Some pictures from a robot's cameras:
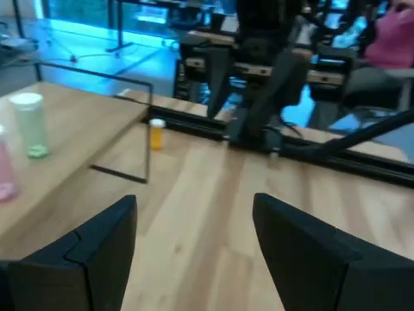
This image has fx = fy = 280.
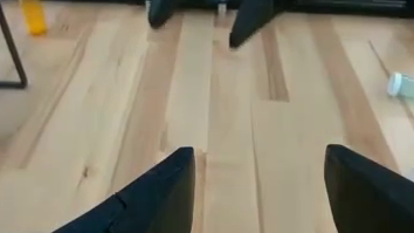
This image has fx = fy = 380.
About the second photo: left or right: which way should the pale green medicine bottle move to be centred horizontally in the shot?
left
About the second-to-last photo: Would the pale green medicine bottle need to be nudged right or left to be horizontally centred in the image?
right
